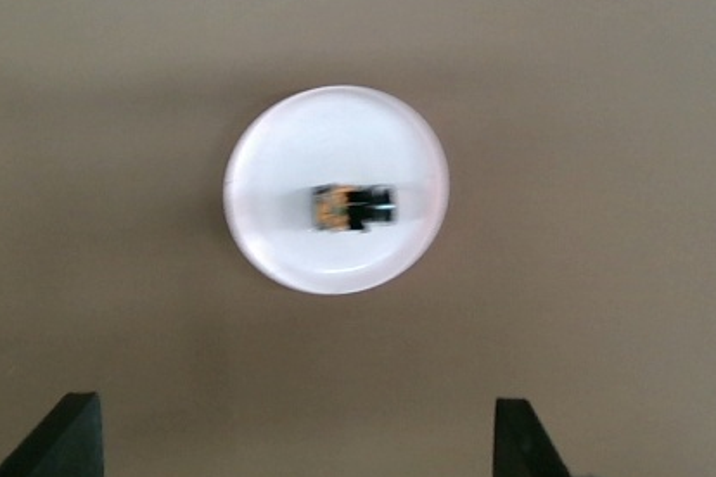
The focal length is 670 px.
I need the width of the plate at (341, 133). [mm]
Approximately 188 millimetres.

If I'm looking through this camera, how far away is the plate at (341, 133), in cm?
Approximately 57.3 centimetres.

